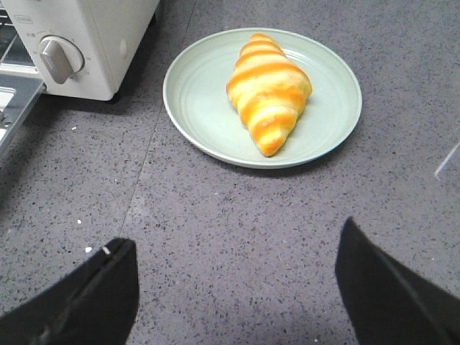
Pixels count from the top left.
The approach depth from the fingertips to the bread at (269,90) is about 23 cm.
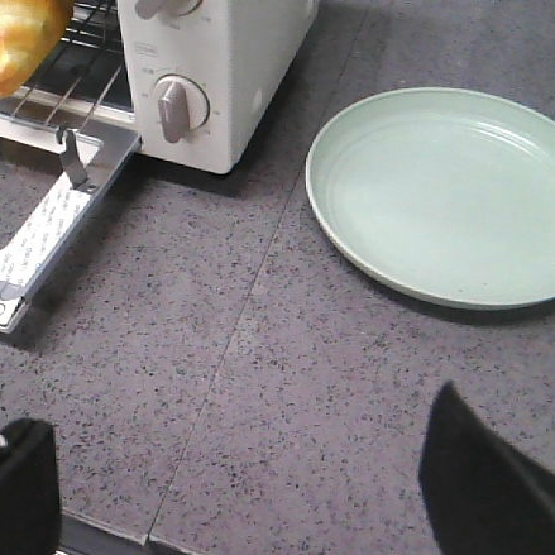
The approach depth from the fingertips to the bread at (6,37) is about 30 cm.
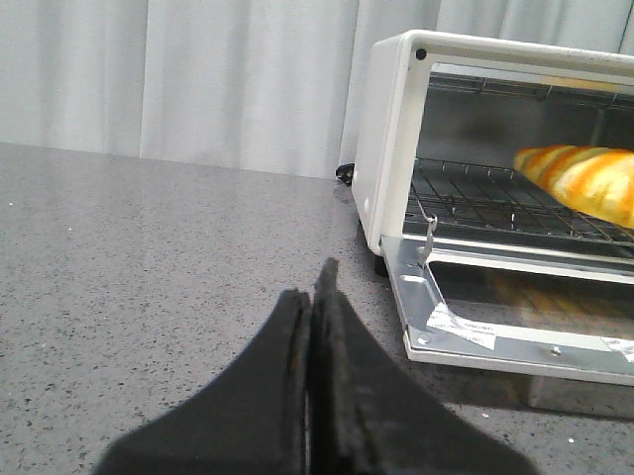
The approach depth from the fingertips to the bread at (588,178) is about 28 cm.
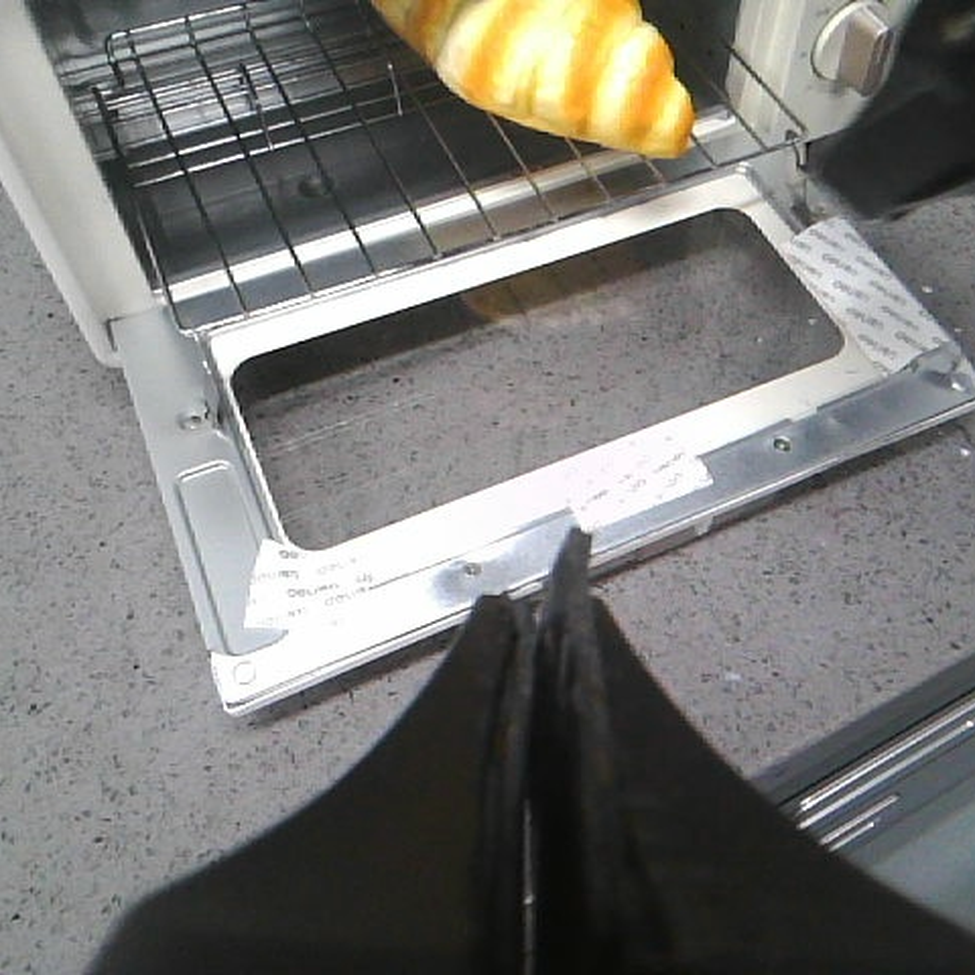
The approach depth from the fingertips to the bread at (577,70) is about 27 cm.
